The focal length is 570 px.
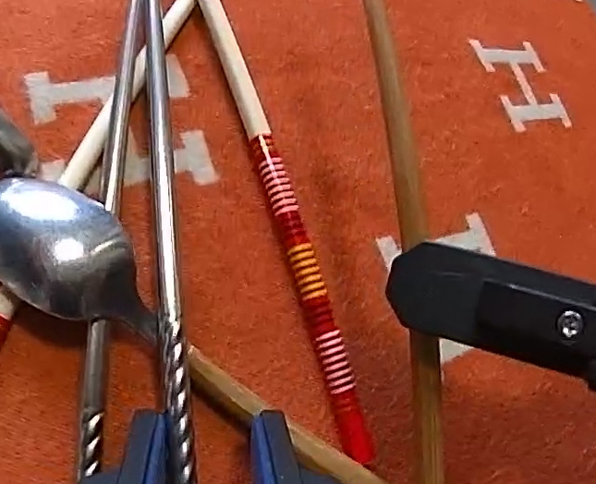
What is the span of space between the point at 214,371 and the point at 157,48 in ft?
0.303

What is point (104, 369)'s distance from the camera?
12.0 centimetres

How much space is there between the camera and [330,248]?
6.25 inches

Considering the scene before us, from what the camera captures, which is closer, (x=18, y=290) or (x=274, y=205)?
(x=18, y=290)

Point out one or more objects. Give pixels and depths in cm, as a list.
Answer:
- steel chopstick (165, 179): 14.2 cm
- metal spoon (54, 248): 11.2 cm

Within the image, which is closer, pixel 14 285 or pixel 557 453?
pixel 14 285

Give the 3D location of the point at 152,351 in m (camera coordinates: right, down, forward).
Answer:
(-0.034, 0.026, 0.129)

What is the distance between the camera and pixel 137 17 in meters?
0.159

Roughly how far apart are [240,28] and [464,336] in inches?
4.77

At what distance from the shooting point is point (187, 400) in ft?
0.404

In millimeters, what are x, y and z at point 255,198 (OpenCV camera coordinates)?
(-11, -12, 155)

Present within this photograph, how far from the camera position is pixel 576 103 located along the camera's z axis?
0.804ft

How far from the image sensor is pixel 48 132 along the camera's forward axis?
13.7 centimetres

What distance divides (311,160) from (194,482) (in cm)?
9.6

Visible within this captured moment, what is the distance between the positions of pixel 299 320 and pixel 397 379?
0.033m

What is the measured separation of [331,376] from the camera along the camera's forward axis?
0.472 feet

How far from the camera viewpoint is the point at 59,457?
0.112 metres
